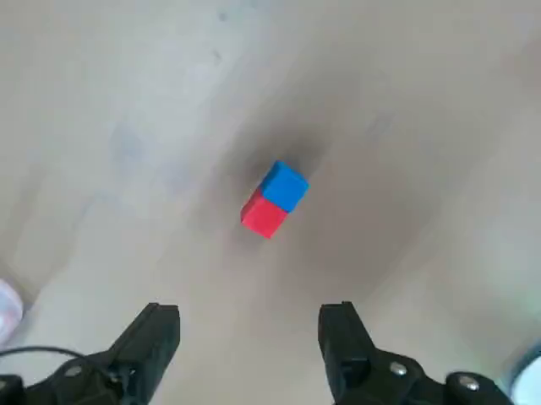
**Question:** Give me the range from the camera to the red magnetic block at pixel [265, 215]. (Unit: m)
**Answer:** Approx. 0.332 metres

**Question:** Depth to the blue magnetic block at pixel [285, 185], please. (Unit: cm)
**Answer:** Approx. 32.4 centimetres

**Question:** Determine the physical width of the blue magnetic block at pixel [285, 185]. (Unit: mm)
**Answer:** Approx. 43 millimetres

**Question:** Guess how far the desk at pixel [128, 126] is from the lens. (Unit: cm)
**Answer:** Approx. 31.9 centimetres

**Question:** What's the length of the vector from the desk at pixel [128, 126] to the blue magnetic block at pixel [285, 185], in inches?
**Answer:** Approx. 6.5 inches

